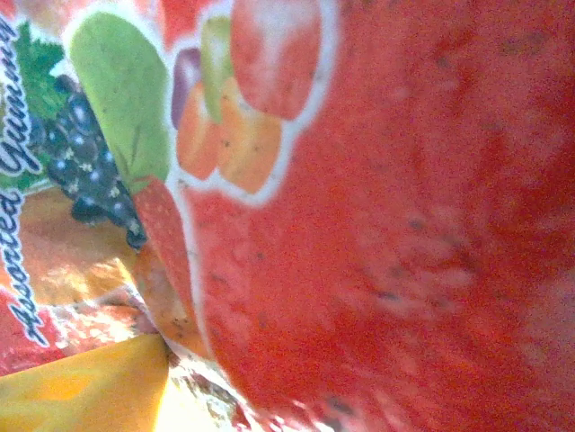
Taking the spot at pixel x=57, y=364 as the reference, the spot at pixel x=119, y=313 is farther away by 27 millimetres.
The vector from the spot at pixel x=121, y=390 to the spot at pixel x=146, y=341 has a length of 15 millimetres.
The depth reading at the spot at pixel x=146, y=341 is 85 millimetres.
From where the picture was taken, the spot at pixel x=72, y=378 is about 71 millimetres away.
